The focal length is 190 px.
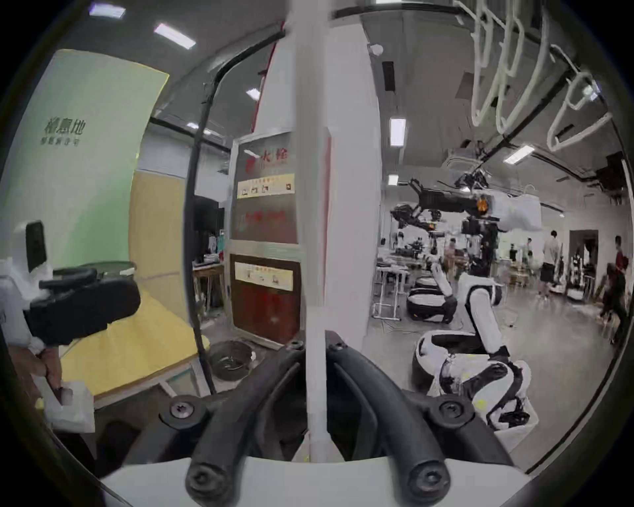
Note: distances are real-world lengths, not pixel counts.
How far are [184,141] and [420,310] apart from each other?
6.537 meters

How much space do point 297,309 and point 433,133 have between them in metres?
4.917

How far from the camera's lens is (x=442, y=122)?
115.01 inches

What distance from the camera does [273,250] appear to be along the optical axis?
43.89 inches

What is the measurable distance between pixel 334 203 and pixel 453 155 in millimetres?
4804

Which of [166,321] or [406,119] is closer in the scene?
[166,321]

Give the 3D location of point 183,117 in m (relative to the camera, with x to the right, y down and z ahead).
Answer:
(-3.462, -3.550, 3.170)

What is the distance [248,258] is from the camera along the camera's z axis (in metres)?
1.195

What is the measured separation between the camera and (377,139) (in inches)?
40.41

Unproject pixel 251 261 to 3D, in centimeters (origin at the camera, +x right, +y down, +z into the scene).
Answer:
(-43.2, 4.8, 118.6)

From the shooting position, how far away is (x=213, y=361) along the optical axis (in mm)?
1018

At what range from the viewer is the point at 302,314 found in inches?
41.67

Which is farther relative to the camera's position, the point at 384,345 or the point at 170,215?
the point at 384,345

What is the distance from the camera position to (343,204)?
1.127 metres

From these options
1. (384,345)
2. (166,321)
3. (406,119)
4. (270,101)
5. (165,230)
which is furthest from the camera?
(406,119)

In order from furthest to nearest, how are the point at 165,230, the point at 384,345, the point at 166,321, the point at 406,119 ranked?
the point at 406,119
the point at 384,345
the point at 165,230
the point at 166,321

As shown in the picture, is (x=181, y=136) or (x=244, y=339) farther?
(x=181, y=136)

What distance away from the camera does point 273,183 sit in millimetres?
1101

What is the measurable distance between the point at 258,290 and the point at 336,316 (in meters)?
0.531

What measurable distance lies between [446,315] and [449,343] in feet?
3.338

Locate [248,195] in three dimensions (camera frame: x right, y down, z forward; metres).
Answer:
(-0.465, -0.399, 1.180)

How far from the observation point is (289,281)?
42.59 inches

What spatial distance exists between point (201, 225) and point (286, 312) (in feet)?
3.136
